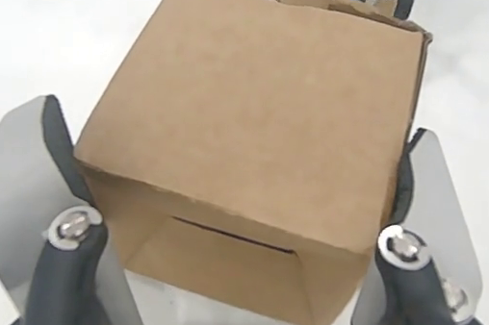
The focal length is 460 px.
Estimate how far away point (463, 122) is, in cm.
23.4
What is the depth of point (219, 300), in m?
0.167
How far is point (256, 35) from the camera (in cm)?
14.0
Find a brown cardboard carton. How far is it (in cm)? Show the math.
Position in the image: (241, 146)
Edges: (110, 82), (392, 189)
Size in the image = √((392 − 110)² + (189 − 82)²) = 302 px
Physical size ≈ 7.9 cm
Distance = focal length × physical size ÷ size in the image = 460 × 7.9 ÷ 302 = 12.0 cm
